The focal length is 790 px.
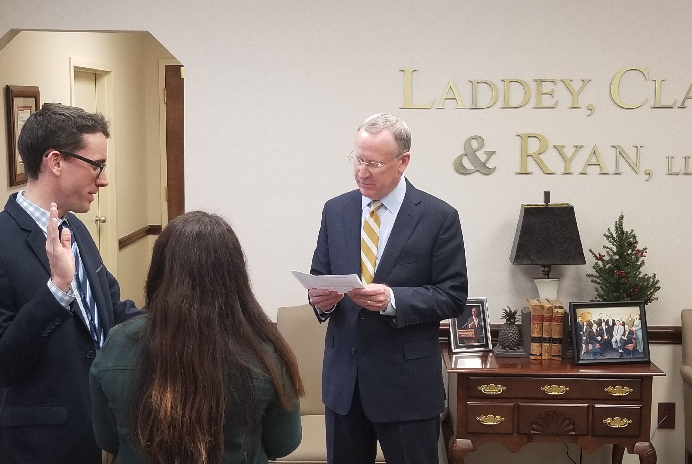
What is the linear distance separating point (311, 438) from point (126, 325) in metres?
2.09

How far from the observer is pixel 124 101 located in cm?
650

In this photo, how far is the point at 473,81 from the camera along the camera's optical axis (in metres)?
4.04

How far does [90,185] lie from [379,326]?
1144 millimetres

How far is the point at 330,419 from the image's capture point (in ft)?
10.1

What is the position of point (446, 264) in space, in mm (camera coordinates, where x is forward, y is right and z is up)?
(2984, 380, -122)

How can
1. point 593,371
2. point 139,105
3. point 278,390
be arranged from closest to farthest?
point 278,390 → point 593,371 → point 139,105

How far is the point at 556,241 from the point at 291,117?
149cm

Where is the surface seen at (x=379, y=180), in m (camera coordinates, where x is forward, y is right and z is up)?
(2.93, 0.13, 0.19)

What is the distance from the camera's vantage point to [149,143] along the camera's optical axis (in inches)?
280

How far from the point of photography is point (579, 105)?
13.2 feet

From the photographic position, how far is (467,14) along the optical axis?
4003 mm

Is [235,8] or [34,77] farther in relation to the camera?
[34,77]

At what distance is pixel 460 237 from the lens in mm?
3024

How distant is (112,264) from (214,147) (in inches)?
97.6

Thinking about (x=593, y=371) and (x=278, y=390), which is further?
(x=593, y=371)

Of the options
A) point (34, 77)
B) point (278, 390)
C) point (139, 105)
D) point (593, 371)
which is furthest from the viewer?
point (139, 105)

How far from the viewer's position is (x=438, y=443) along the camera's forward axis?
4.01 m

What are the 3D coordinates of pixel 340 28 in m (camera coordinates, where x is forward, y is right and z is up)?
(4.05, -0.03, 1.04)

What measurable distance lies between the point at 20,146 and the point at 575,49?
2758mm

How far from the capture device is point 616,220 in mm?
4071

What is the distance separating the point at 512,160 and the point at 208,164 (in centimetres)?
158

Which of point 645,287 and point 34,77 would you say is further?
point 34,77
